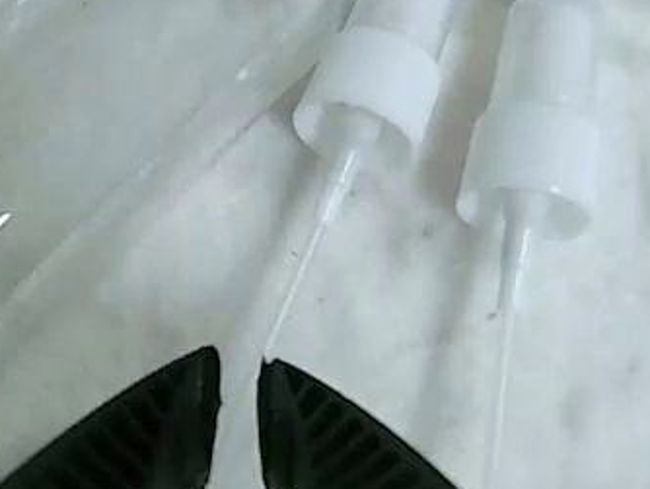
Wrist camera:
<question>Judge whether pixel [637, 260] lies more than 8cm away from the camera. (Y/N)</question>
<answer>Y</answer>
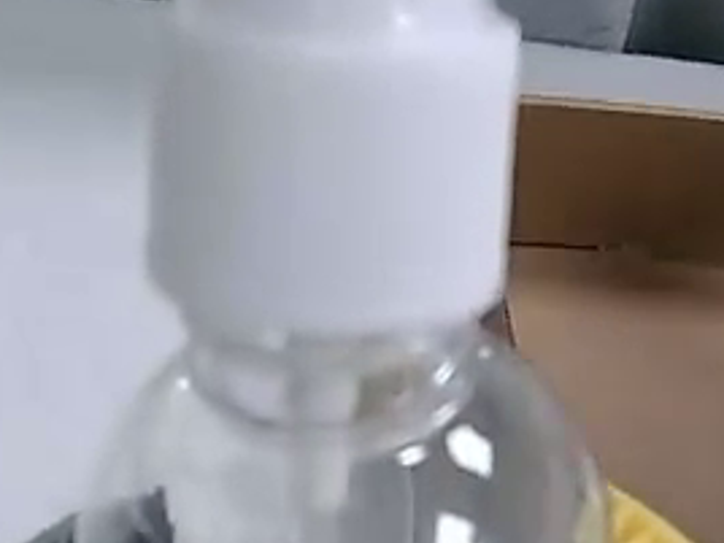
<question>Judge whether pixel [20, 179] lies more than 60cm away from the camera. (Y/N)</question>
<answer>N</answer>
